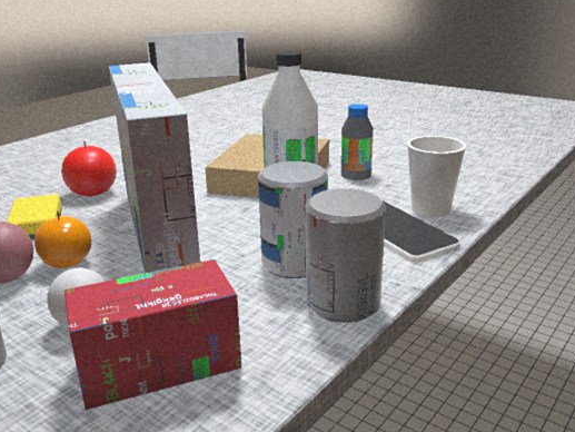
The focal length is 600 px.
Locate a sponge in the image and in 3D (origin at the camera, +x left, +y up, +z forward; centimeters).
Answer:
(33, 212), at (32.5, 0.5, 76.2)

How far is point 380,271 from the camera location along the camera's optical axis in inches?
22.12

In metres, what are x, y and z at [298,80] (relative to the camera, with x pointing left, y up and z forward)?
(-0.013, 0.162, 0.716)

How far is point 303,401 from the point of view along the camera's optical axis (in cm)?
46.9

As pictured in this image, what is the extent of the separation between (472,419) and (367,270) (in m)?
1.259

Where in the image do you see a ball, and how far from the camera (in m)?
[3, 251], 0.612 m

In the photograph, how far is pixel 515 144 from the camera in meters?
1.054

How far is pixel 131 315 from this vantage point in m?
0.451

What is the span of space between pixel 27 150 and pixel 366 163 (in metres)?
0.620

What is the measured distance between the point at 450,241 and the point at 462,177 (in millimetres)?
240

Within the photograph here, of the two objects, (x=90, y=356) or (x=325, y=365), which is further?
(x=325, y=365)

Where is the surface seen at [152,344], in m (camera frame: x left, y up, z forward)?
(0.105, -0.100, 0.464)

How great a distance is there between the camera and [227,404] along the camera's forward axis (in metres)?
0.467

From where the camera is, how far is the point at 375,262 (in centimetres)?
54.7

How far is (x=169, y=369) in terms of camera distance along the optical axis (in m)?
0.478

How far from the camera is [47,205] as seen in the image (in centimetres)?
78.1

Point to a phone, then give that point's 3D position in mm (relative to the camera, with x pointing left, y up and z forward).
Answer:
(415, 236), at (-152, -24, 711)

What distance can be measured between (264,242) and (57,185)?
436 millimetres
